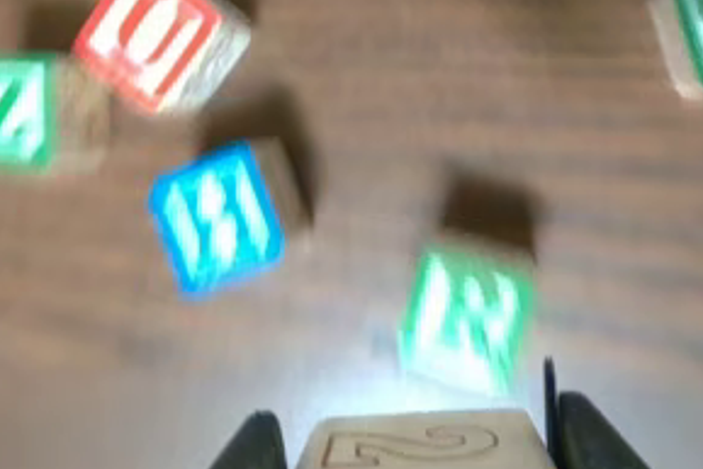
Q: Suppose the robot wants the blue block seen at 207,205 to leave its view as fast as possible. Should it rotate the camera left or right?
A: right
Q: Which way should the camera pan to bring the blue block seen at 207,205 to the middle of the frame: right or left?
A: left
